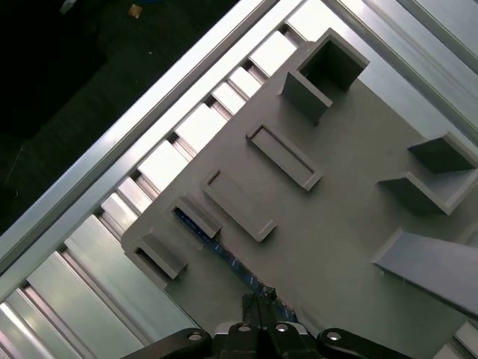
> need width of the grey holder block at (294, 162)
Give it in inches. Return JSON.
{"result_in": 0.7}
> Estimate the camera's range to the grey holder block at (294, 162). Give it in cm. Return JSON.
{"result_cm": 20.3}
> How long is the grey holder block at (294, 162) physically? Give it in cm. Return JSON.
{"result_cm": 5.6}
